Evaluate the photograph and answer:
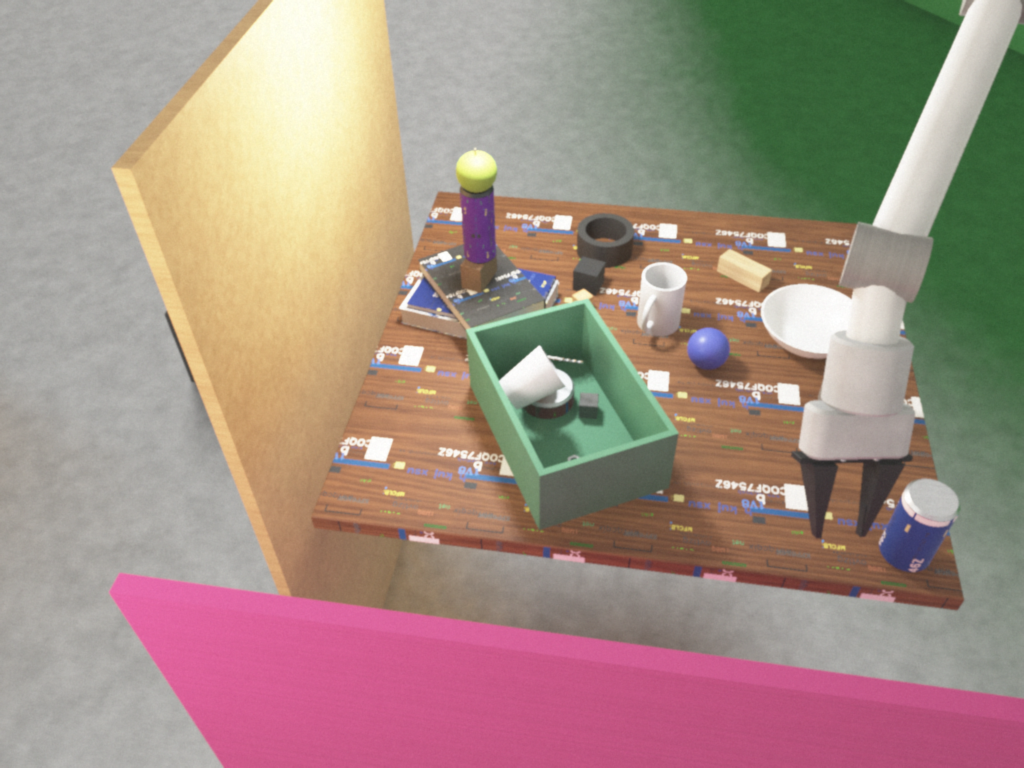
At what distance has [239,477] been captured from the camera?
3.859 feet

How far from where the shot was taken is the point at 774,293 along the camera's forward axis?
1.48m

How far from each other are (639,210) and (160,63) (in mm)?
3021

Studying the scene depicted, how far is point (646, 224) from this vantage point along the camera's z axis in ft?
5.59

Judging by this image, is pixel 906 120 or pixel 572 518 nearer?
pixel 572 518

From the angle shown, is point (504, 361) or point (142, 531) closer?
point (504, 361)

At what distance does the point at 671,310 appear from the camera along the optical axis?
144.4 centimetres

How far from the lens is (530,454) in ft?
3.78

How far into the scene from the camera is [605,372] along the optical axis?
135.5 cm

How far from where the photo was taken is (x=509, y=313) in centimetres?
143.2

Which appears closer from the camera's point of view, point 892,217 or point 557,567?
point 892,217

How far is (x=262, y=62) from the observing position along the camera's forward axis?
1.09 metres

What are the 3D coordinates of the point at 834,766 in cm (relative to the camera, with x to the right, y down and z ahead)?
(28.7, 34.0, 78.0)

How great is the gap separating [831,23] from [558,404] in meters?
3.52

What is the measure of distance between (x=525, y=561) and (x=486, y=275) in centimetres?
85.4

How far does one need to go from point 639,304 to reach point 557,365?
0.18 m

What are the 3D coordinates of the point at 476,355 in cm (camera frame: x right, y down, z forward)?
(-5.3, -4.2, 130.1)
